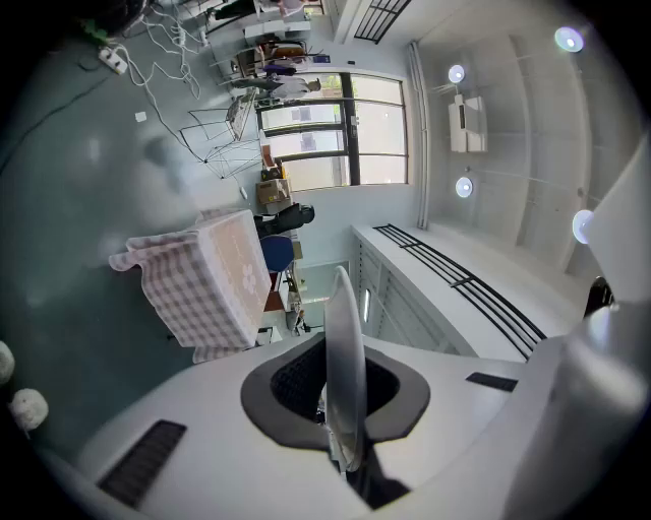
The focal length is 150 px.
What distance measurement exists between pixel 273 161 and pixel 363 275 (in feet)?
13.64

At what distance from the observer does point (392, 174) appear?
429.7 cm

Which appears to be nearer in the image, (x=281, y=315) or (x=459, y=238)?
(x=459, y=238)

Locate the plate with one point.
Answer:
(345, 356)

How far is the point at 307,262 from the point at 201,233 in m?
4.42

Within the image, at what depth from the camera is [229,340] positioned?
0.62 m

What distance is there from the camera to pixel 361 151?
3878 millimetres

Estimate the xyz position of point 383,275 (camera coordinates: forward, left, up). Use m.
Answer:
(3.108, -1.208, -0.376)

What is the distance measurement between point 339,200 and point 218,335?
13.784 feet

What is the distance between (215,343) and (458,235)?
16.173 feet

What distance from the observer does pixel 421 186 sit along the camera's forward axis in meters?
4.12

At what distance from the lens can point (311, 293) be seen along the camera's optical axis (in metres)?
5.42

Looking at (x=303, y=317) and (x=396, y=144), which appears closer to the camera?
(x=396, y=144)

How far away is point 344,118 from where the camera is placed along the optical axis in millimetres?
3327

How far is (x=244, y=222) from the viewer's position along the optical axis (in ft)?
2.74

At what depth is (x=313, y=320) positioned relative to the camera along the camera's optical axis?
6.09 metres

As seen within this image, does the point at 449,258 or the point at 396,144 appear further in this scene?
the point at 396,144

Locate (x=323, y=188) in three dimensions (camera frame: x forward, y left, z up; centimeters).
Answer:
(403.8, 8.1, 194.9)
